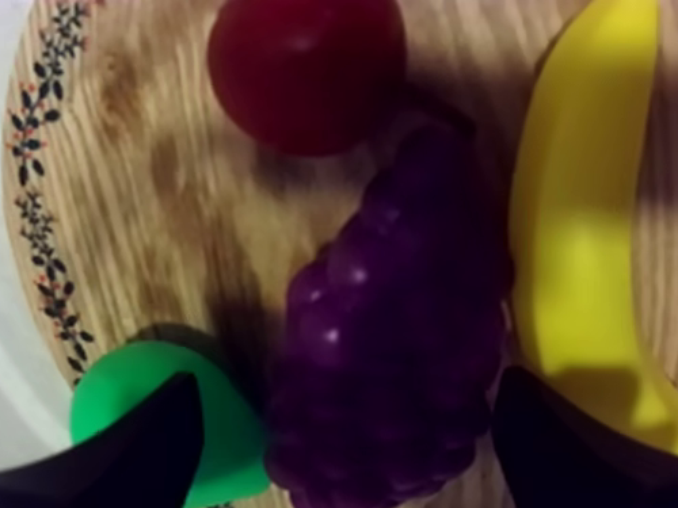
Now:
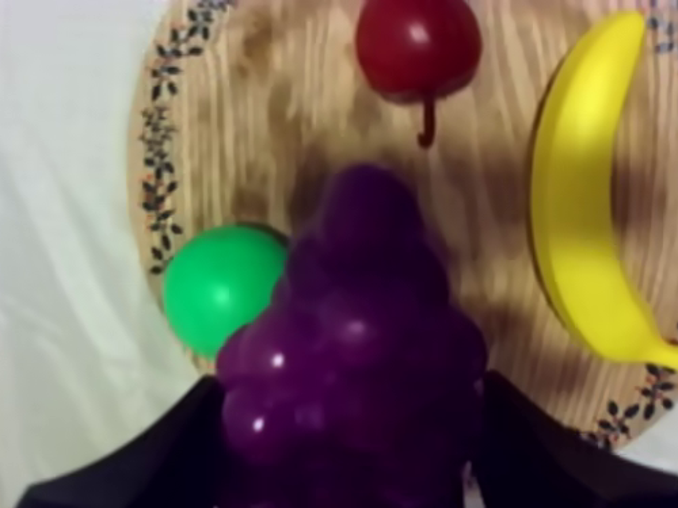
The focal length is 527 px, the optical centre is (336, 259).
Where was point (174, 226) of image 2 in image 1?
[83, 334]
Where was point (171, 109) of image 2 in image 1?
[43, 193]
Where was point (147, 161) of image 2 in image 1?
[35, 260]
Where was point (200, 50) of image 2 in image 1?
[56, 114]
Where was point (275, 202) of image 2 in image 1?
[189, 295]
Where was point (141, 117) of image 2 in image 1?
[16, 207]
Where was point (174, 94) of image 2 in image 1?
[41, 174]
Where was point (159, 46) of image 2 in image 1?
[13, 117]
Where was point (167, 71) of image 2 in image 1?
[28, 146]
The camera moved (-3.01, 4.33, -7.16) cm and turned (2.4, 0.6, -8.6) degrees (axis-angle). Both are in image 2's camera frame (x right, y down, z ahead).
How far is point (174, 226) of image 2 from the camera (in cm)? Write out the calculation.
In image 1: (83, 334)
Lens distortion: too large to triangulate
Depth by eye ≈ 28.6 cm
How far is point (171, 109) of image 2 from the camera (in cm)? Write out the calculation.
In image 1: (43, 193)
Lens distortion: too large to triangulate
Depth by eye ≈ 26.3 cm
